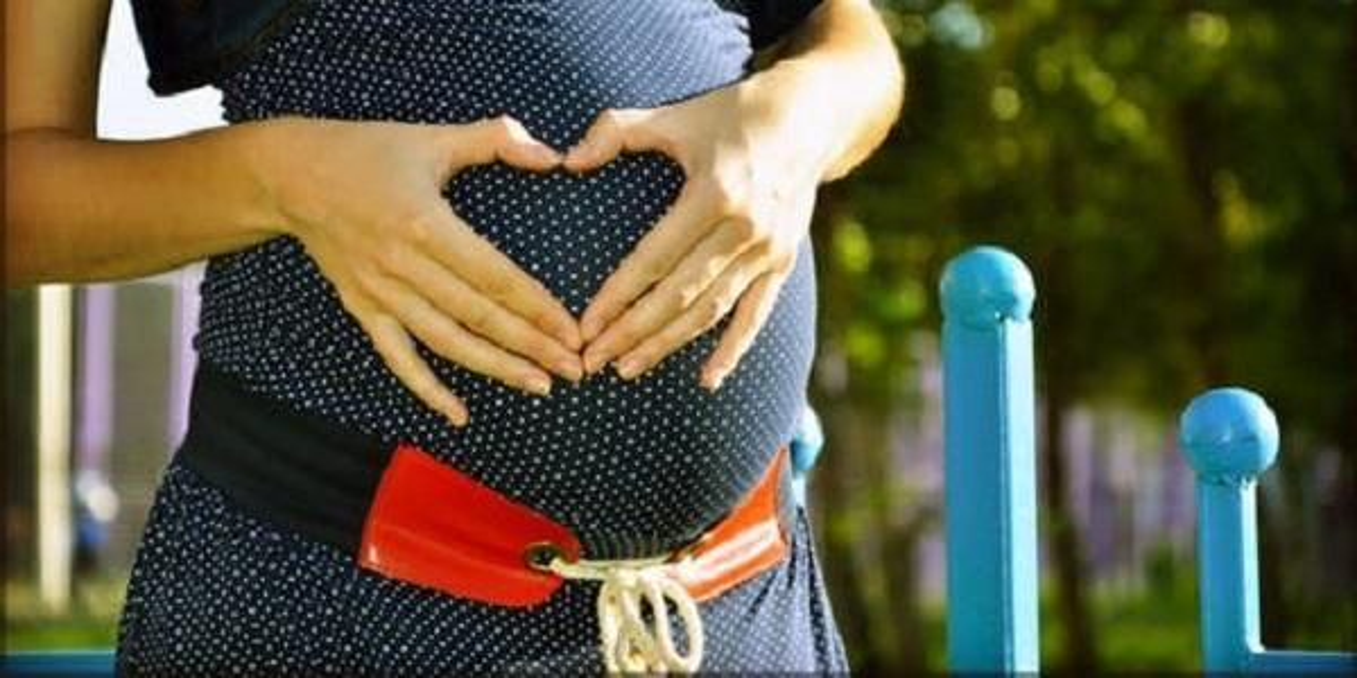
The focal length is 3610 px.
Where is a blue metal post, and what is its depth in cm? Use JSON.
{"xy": [991, 464], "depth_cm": 234.0}
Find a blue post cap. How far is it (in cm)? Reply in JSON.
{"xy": [987, 288], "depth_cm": 240.6}
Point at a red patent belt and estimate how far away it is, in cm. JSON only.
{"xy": [464, 523], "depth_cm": 185.7}
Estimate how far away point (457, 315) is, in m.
1.805
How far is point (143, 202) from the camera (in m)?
1.853
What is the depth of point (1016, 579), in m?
2.298
